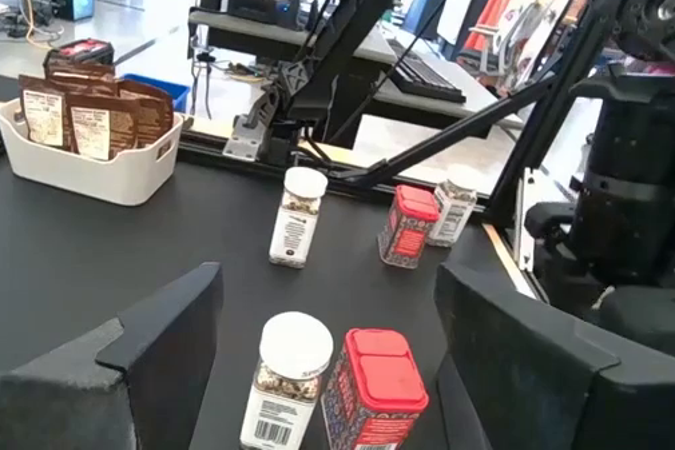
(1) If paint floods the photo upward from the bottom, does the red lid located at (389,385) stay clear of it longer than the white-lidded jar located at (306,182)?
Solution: No
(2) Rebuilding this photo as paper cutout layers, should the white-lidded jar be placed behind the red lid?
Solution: Yes
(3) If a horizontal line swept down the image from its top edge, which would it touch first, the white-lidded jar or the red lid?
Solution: The white-lidded jar
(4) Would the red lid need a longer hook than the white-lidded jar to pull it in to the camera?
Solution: No
